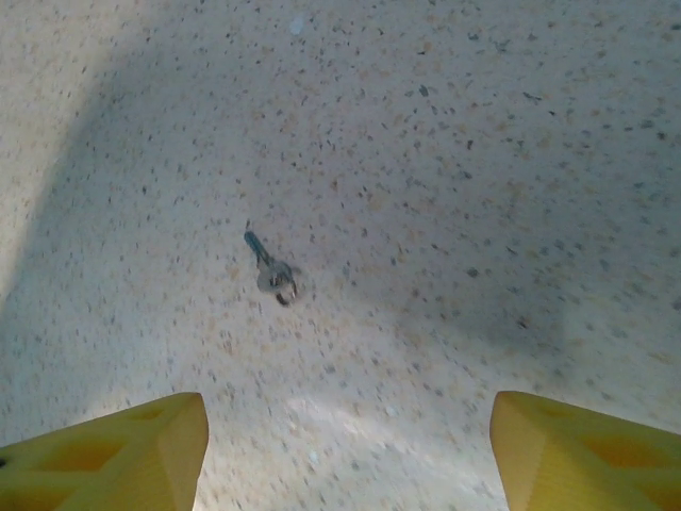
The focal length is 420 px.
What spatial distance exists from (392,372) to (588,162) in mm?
103

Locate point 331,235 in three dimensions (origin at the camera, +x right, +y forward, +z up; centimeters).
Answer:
(-0.5, 17.8, 1.0)

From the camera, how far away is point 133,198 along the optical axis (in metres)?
0.23

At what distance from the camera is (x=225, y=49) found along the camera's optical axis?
20.8 cm

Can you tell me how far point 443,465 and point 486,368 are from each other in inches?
1.59

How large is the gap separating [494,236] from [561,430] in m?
0.09

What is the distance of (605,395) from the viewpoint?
5.31 inches

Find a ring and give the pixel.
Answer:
[283, 299]

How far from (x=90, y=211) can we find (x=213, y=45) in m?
0.12

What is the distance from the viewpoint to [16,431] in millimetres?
261

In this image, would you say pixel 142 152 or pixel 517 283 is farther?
pixel 142 152

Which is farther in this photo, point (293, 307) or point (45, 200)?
point (45, 200)

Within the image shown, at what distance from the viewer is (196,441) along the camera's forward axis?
0.294 feet

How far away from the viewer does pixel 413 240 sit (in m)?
0.16

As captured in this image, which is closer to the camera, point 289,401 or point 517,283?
point 517,283

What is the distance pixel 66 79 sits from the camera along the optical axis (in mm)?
260

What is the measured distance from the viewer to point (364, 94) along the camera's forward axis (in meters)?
0.18

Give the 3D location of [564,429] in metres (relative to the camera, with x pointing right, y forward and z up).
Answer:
(0.038, 0.071, -0.029)
